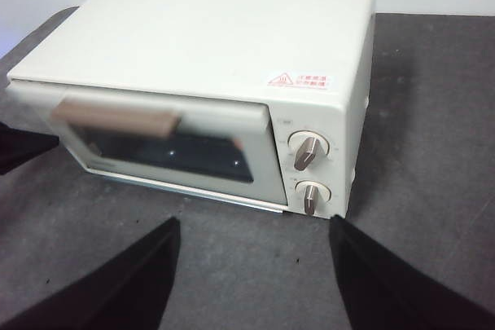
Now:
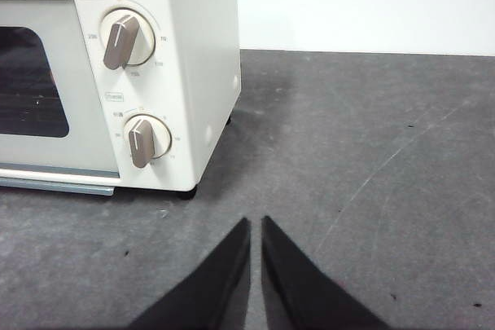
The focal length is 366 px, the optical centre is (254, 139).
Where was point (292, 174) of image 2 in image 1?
[417, 194]
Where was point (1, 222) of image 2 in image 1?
[207, 225]
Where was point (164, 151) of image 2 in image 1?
[325, 201]
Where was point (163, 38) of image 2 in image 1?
[336, 149]
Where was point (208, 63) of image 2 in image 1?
[356, 126]
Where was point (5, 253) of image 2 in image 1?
[219, 253]
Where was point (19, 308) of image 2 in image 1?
[241, 298]
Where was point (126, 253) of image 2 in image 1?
[297, 260]
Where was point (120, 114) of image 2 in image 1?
[295, 179]
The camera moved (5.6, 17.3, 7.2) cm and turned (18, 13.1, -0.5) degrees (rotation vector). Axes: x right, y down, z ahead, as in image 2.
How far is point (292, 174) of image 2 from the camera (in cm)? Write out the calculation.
In image 1: (417, 194)
Lens distortion: small
Without the rotation = (417, 194) rotated by (-18, -13.1, 0.5) degrees = (334, 314)
Disparity in y = 314 - 174 = 140 px
Pixels from centre = 314 - 139 = 175 px
Depth = (focal length * move down - pixels from centre * move ahead) / disparity = (366 * 17.3 - 175 * 7.2) / 140 = (6331.8 - 1260) / 140 = 5071.8 / 140 = 36.2 cm
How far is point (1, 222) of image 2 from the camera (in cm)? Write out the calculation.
In image 1: (207, 225)
Lens distortion: small
Without the rotation = (207, 225) rotated by (-18, -13.1, 0.5) degrees = (102, 371)
Disparity in y = 371 - 222 = 149 px
Pixels from centre = 371 - 139 = 232 px
Depth = (focal length * move down - pixels from centre * move ahead) / disparity = (366 * 17.3 - 232 * 7.2) / 149 = (6331.8 - 1670.4) / 149 = 4661.4 / 149 = 31.3 cm
